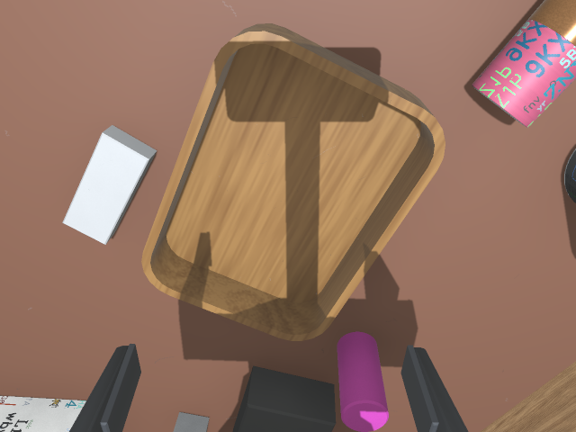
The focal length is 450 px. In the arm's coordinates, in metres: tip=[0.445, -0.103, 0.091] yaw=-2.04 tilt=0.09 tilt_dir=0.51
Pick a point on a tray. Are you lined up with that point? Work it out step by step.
Tray: at (288, 184)
Going straight down, the gripper lands at: (292, 176)
Gap right in the picture ≈ -0.002 m
Gap up in the picture ≈ -0.004 m
Picture right, in the arm's axes = (cos(yaw), sin(yaw)) = (cos(-2.04), sin(-2.04)) = (-0.452, -0.892)
Picture up, in the arm's axes = (-sin(yaw), cos(yaw)) = (0.892, -0.452)
Move = gap right * picture right + gap up * picture up = -0.002 * (-0.452, -0.892) + (-0.004) * (0.892, -0.452) = (-0.003, 0.004) m
Target = tip + move = (0.445, -0.103) + (-0.003, 0.004) = (0.442, -0.099) m
Length of the move = sqrt((-0.003)^2 + 0.004^2) = 0.005 m
Lined up (within 0.02 m)? 0.005 < 0.02, so yes
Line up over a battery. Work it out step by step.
Battery: at (534, 63)
Going straight down, the gripper lands at: (292, 176)
Gap right in the picture ≈ 0.102 m
Gap up in the picture ≈ 0.070 m
Picture right, in the arm's axes = (cos(yaw), sin(yaw)) = (cos(-2.04), sin(-2.04)) = (-0.452, -0.892)
Picture up, in the arm's axes = (-sin(yaw), cos(yaw)) = (0.892, -0.452)
Move = gap right * picture right + gap up * picture up = 0.102 * (-0.452, -0.892) + 0.070 * (0.892, -0.452) = (0.016, -0.123) m
Target = tip + move = (0.445, -0.103) + (0.016, -0.123) = (0.461, -0.226) m
Length of the move = sqrt(0.016^2 + (-0.123)^2) = 0.124 m
Lined up before the move (within 0.02 m)? 0.124 >= 0.02, so no
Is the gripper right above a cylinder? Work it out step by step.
Cylinder: at (361, 382)
Going straight down, the gripper lands at: (292, 176)
Gap right in the picture ≈ 0.046 m
Gap up in the picture ≈ -0.113 m
Picture right, in the arm's axes = (cos(yaw), sin(yaw)) = (cos(-2.04), sin(-2.04)) = (-0.452, -0.892)
Picture up, in the arm's axes = (-sin(yaw), cos(yaw)) = (0.892, -0.452)
Move = gap right * picture right + gap up * picture up = 0.046 * (-0.452, -0.892) + (-0.113) * (0.892, -0.452) = (-0.122, 0.010) m
Target = tip + move = (0.445, -0.103) + (-0.122, 0.010) = (0.323, -0.093) m
Length of the move = sqrt((-0.122)^2 + 0.010^2) = 0.122 m
Lined up (within 0.02 m)? 0.122 >= 0.02, so no
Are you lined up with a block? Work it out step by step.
Block: at (109, 184)
Going straight down, the gripper lands at: (292, 176)
Gap right in the picture ≈ -0.100 m
Gap up in the picture ≈ -0.004 m
Picture right, in the arm's axes = (cos(yaw), sin(yaw)) = (cos(-2.04), sin(-2.04)) = (-0.452, -0.892)
Picture up, in the arm's axes = (-sin(yaw), cos(yaw)) = (0.892, -0.452)
Move = gap right * picture right + gap up * picture up = -0.100 * (-0.452, -0.892) + (-0.004) * (0.892, -0.452) = (0.042, 0.091) m
Target = tip + move = (0.445, -0.103) + (0.042, 0.091) = (0.487, -0.012) m
Length of the move = sqrt(0.042^2 + 0.091^2) = 0.100 m
Lined up (within 0.02 m)? 0.100 >= 0.02, so no
